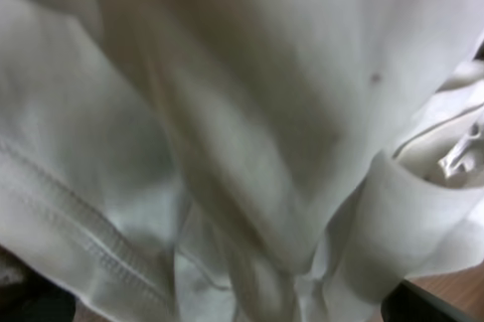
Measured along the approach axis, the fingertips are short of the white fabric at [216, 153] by 0.5 inches.
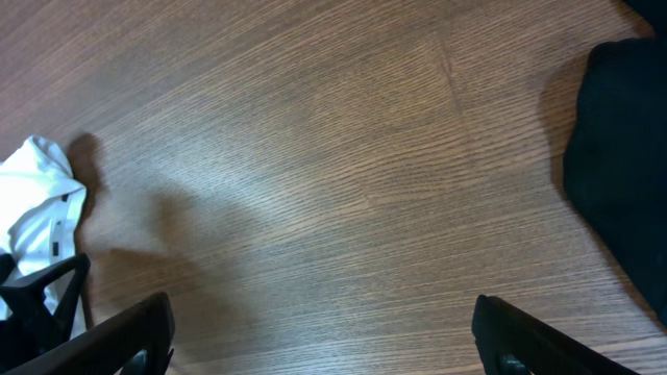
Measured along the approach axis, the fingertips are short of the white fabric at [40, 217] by 7.7 inches.
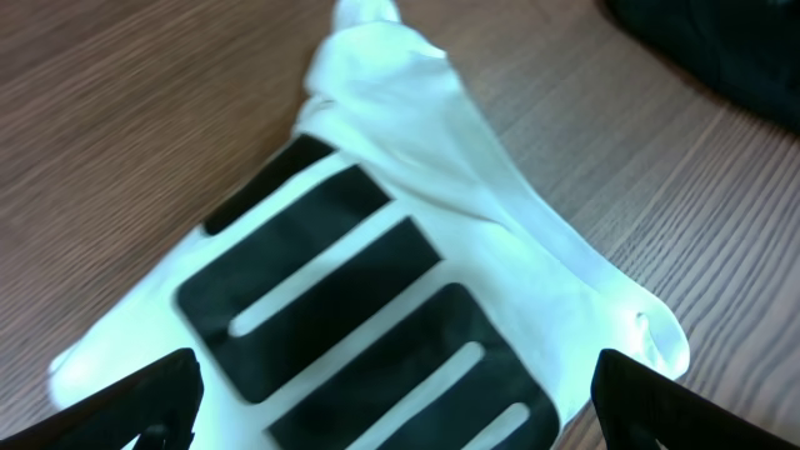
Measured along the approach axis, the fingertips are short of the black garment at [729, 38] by 9.7 inches.
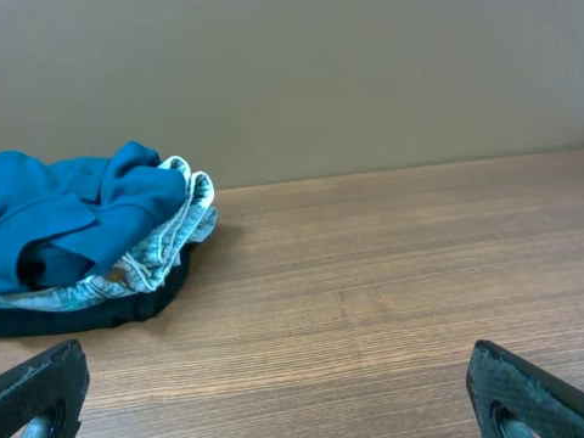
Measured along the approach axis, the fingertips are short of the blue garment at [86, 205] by 10.8 inches.
